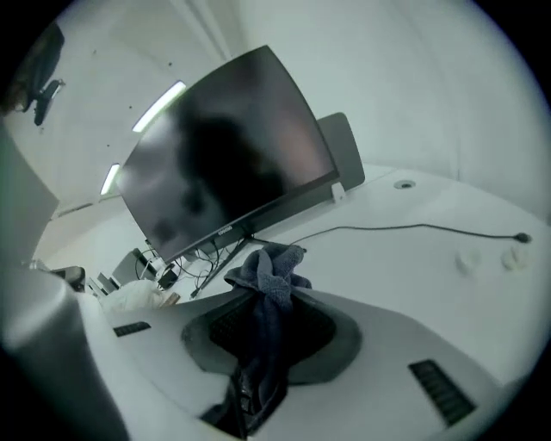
> Tell me how far into the scene the spot at (273, 130) sits, measured from the camera. Report lengths in meters.
0.235 metres
> Work out which of the spot at (175, 154) and the spot at (363, 263) is closer to the camera.
The spot at (363, 263)
> Estimate the camera's range to the spot at (208, 190). Report lengths in meters.
0.286 metres
> camera to the spot at (169, 202) distance pls
Report lengths in meters.
0.296 metres
> Depth to the spot at (394, 222), please. Report lengths in meters.
0.217 metres
